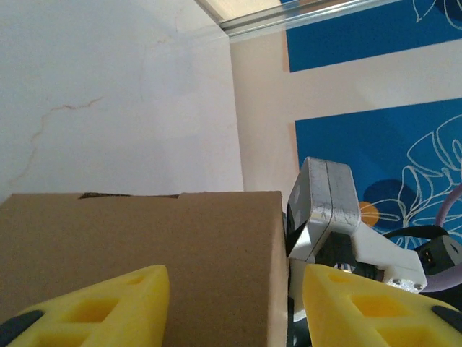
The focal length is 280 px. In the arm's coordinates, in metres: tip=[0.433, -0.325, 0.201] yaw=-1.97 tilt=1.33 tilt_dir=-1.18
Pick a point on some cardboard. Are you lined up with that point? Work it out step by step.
Cardboard: pixel (244, 296)
Where the gripper would land if lowered straight down: (12, 276)
Gap right in the picture ≈ 0.012 m
Gap up in the picture ≈ -0.006 m
Picture right, in the arm's axes = (cos(yaw), sin(yaw)) = (cos(-1.97), sin(-1.97)) = (-0.389, -0.921)
Picture up, in the arm's axes = (-sin(yaw), cos(yaw)) = (0.921, -0.389)
Move = gap right × picture right + gap up × picture up = 0.012 × (-0.389, -0.921) + (-0.006) × (0.921, -0.389) = (-0.010, -0.009) m
Target = tip + move = (0.433, -0.325) + (-0.010, -0.009) = (0.423, -0.334) m
Distance to move = √((-0.010)² + (-0.009)²) = 0.013 m
Lined up (within 0.02 m)? 0.013 < 0.02, so yes
